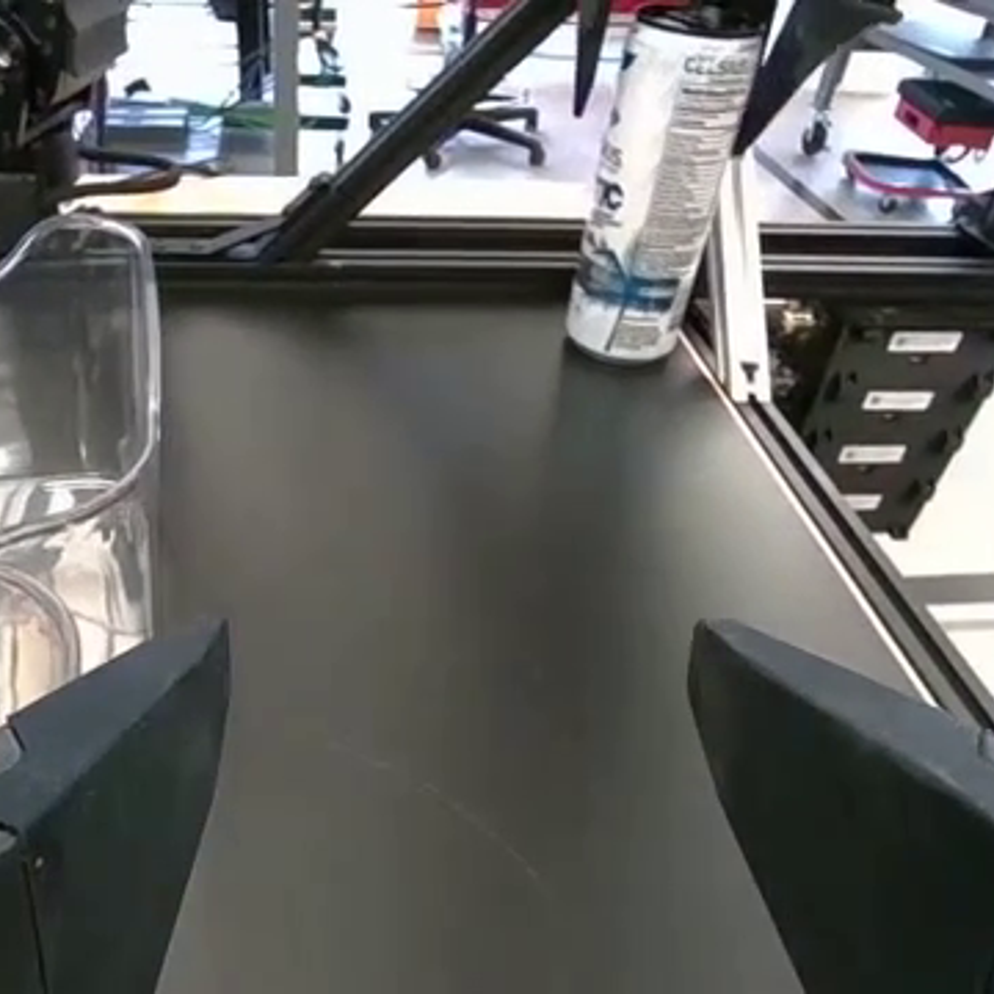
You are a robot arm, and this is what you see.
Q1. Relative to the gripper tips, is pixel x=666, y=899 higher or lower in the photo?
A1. lower

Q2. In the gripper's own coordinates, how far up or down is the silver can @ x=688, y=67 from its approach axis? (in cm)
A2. up by 10.2 cm

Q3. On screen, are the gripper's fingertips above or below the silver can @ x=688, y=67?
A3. below

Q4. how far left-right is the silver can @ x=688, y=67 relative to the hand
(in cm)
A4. right by 11.9 cm

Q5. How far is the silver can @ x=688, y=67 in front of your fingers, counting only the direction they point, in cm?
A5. approximately 32.0 cm

